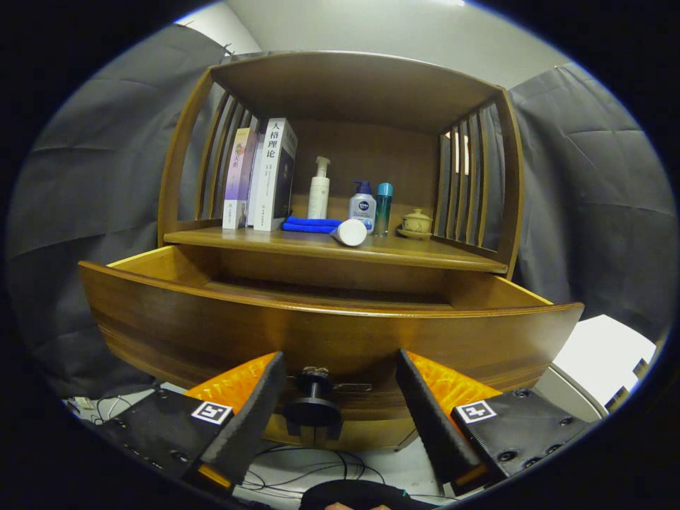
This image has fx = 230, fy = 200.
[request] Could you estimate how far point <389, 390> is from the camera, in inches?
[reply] 6 inches.
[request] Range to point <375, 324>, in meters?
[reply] 0.13 meters.
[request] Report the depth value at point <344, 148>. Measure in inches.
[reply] 23 inches.
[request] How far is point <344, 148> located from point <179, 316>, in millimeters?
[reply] 610 millimeters.
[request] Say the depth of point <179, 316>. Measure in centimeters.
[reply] 13 centimeters.
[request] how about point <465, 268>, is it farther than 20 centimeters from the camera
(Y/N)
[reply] Y.
